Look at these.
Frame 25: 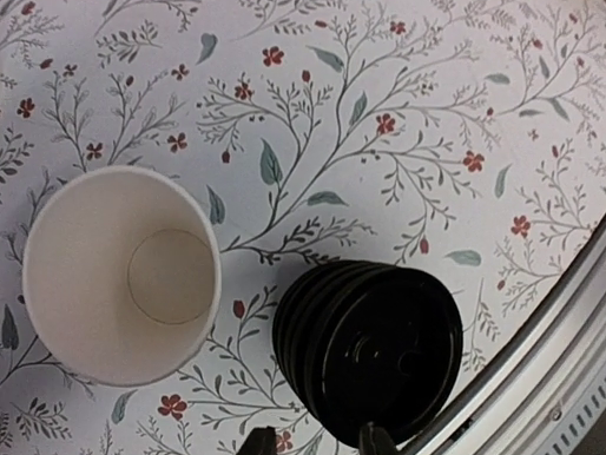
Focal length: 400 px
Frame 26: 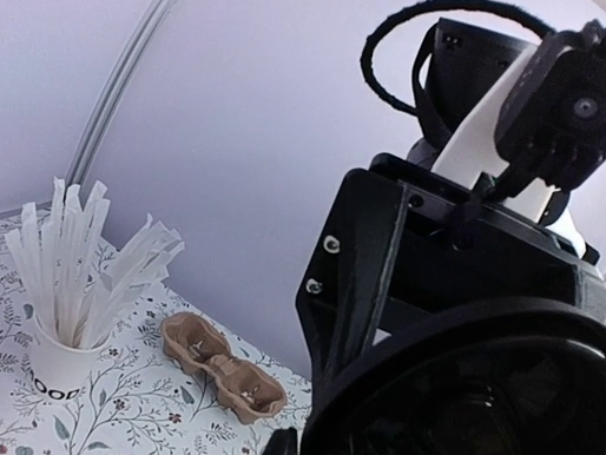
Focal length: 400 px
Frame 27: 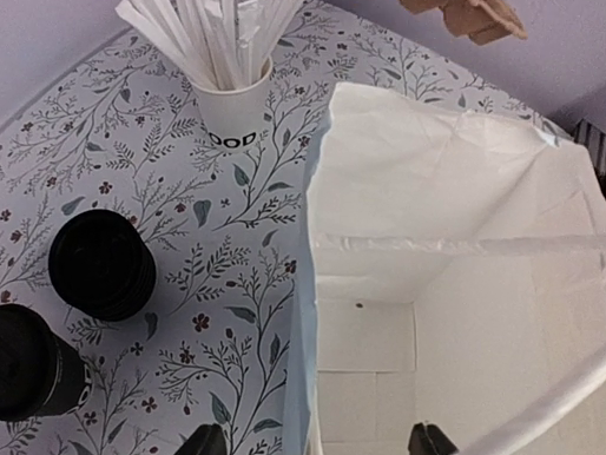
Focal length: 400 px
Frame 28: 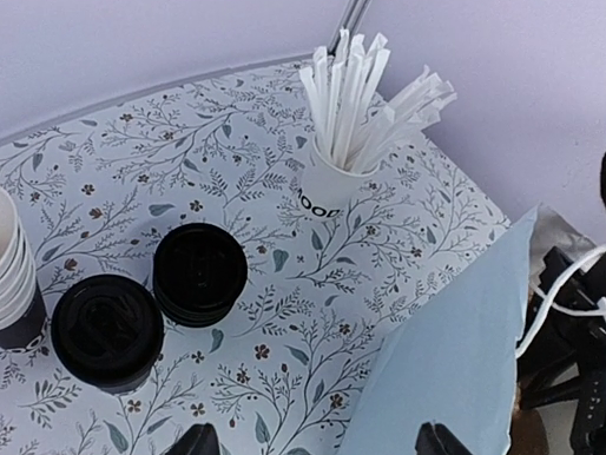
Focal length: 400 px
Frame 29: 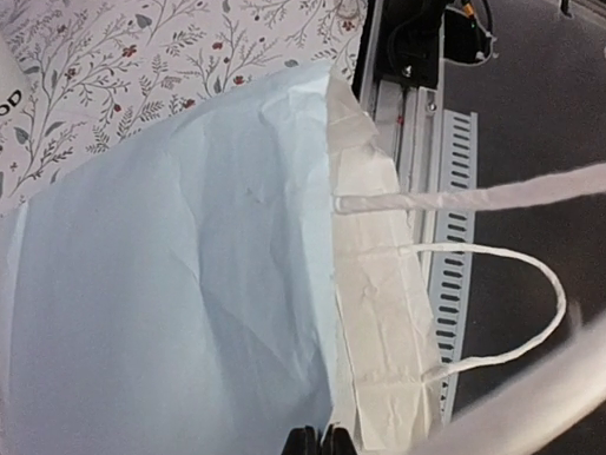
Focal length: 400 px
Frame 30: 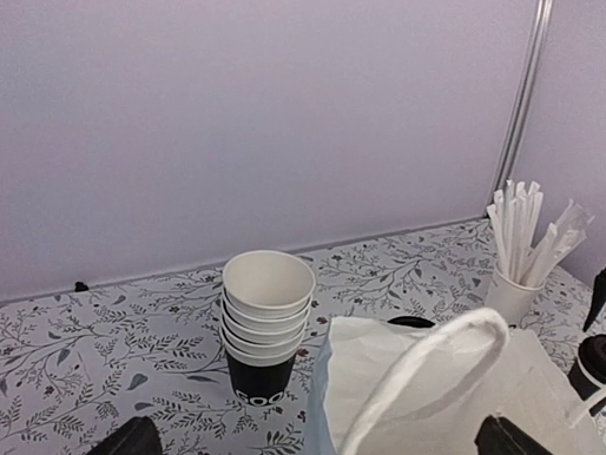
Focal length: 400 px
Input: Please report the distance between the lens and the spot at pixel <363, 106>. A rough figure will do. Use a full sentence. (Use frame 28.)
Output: The distance from the camera to the spot at pixel <363, 106> is 0.46m.
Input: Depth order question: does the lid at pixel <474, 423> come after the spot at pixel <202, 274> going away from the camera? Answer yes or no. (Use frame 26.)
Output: No.
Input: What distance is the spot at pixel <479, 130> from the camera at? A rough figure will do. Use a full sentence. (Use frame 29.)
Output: The spot at pixel <479, 130> appears at a camera distance of 0.39m.
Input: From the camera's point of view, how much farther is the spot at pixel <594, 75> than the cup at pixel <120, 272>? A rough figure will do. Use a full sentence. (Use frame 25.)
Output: The difference in camera distance, the spot at pixel <594, 75> minus the cup at pixel <120, 272>, is 0.08m.
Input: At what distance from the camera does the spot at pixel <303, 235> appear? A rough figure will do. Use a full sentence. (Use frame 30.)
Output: The spot at pixel <303, 235> lies at roughly 0.77m from the camera.
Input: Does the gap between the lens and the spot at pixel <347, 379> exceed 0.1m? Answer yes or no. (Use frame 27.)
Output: Yes.
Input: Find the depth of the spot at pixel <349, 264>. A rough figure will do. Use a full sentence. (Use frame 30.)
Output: The depth at the spot at pixel <349, 264> is 0.73m.
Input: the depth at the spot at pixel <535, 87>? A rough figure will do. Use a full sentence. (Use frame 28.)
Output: Relative to the camera, the spot at pixel <535, 87> sits at a depth of 0.62m.
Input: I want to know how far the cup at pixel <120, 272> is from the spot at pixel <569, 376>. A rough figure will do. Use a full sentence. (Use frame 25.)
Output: Between the cup at pixel <120, 272> and the spot at pixel <569, 376>, the distance is 0.35m.
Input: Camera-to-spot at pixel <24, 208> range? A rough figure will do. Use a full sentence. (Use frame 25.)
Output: The picture puts the spot at pixel <24, 208> at a depth of 0.25m.
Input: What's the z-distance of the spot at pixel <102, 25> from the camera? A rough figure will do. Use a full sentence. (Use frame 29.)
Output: Along the camera's viewing axis, the spot at pixel <102, 25> is 0.42m out.
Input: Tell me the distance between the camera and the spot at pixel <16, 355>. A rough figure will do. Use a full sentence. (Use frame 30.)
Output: The z-distance from the camera to the spot at pixel <16, 355> is 0.44m.
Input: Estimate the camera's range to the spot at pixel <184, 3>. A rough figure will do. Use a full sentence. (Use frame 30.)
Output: The spot at pixel <184, 3> lies at roughly 0.48m from the camera.
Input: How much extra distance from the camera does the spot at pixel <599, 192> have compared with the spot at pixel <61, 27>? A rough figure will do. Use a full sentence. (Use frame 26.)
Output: The extra depth of the spot at pixel <599, 192> over the spot at pixel <61, 27> is 0.11m.
